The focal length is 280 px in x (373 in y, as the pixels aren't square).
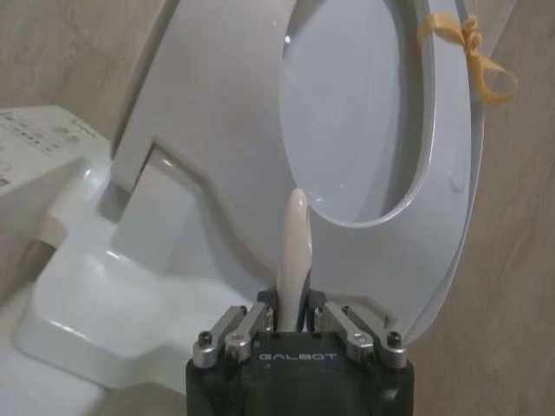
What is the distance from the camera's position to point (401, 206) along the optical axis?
320 mm

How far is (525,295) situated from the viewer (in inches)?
21.43

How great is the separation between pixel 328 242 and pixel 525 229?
55.7cm

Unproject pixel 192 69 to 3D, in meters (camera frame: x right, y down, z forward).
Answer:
(-0.068, -0.085, 0.218)

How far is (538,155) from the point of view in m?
0.631

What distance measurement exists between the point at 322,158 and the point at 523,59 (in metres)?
0.787

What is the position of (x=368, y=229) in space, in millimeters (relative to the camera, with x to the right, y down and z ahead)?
(97, 11, 305)

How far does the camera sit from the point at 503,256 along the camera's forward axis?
0.604m

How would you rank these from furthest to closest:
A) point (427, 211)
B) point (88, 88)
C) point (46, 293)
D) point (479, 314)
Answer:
point (479, 314) → point (88, 88) → point (427, 211) → point (46, 293)

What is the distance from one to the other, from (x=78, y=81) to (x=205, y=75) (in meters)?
0.384

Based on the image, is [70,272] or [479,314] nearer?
[70,272]

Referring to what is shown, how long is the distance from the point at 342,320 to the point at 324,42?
0.280 metres

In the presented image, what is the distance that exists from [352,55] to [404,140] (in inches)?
4.43

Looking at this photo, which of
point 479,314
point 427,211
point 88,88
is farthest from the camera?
point 479,314

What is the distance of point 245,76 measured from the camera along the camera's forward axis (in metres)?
0.229

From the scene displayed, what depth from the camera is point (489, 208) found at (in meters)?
0.670

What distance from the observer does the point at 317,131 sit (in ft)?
1.110

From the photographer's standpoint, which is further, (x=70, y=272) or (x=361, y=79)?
(x=361, y=79)

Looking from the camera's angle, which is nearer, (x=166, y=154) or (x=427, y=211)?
(x=166, y=154)

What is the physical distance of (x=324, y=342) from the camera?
0.134 metres

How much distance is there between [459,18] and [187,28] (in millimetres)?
395

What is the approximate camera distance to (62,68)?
1.507 feet

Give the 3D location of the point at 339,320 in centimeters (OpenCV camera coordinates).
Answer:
(3.0, 4.0, 14.4)
